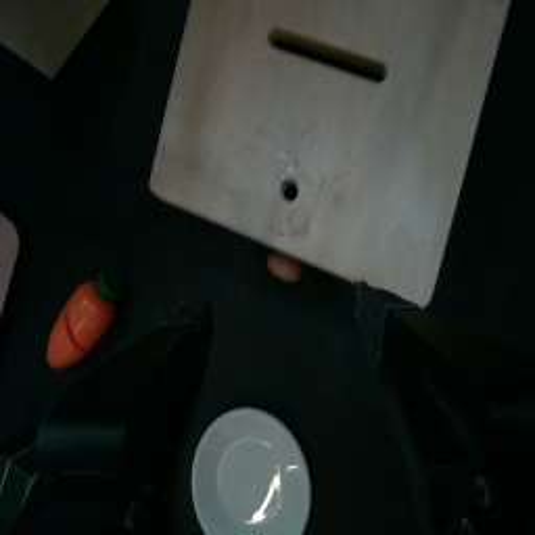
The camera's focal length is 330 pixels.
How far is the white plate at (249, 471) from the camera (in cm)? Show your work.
Physical size ~ 9.4 cm
Edge pixels: (193, 471), (308, 471)
Size in the image = 308 - 193 = 115 px
Depth = focal length * physical size / size in the image = 330 * 9.4 / 115 = 27.0 cm
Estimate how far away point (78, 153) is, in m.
0.294
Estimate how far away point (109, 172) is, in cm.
28.8
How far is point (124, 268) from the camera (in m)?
0.284
